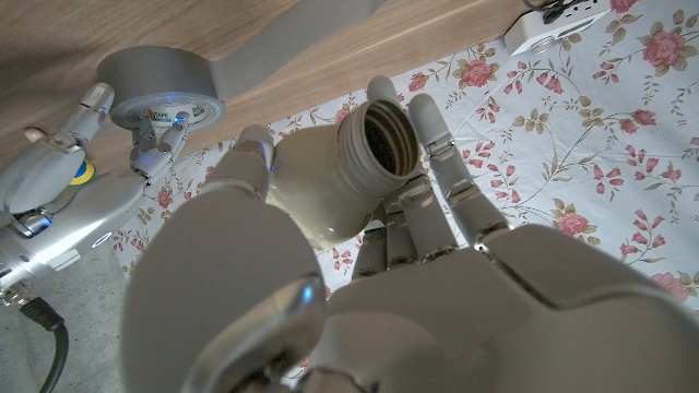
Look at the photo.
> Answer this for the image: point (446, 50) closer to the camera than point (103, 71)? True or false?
False.
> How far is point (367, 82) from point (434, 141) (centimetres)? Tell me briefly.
~48.3cm
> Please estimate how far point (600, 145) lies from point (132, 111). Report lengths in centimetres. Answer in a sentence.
I get 81.0cm.
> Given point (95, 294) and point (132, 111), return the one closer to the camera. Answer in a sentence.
It's point (132, 111).
